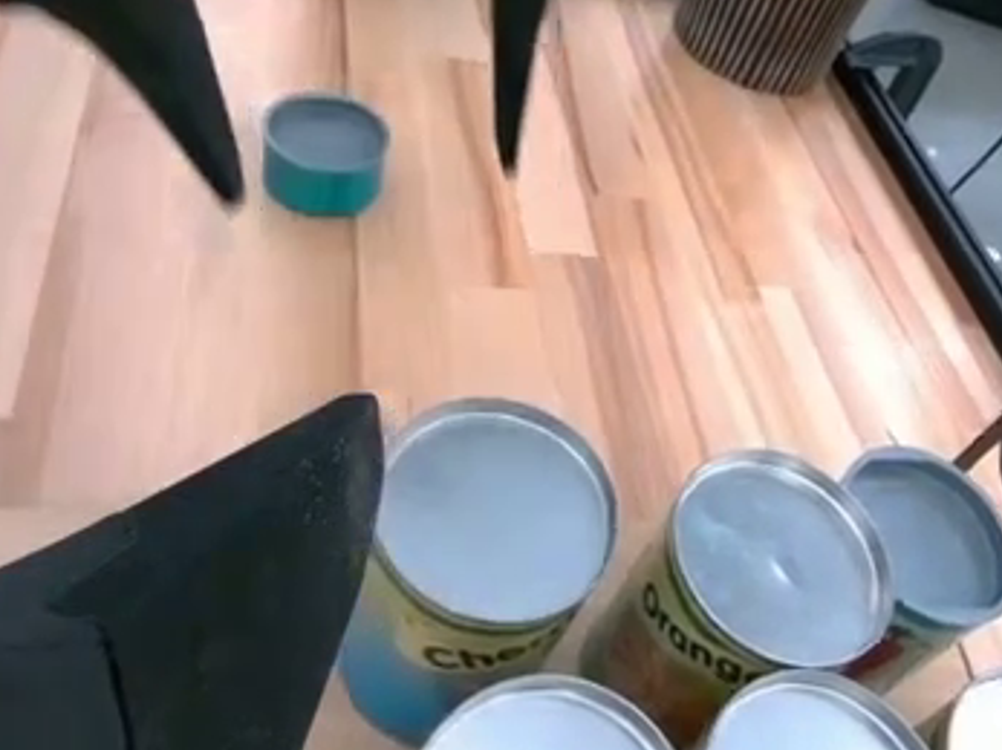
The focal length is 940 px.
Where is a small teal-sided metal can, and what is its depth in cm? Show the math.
Position in the image: (327, 134)
Edges: (264, 155), (385, 155)
Apparent span = 385 − 264 = 121 px
Actual span ≈ 6.1 cm
Depth = focal length × actual span / apparent span = 940 × 6.1 / 121 = 47.4 cm
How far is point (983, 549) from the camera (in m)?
0.318
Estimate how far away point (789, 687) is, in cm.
24.1
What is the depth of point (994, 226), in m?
2.239
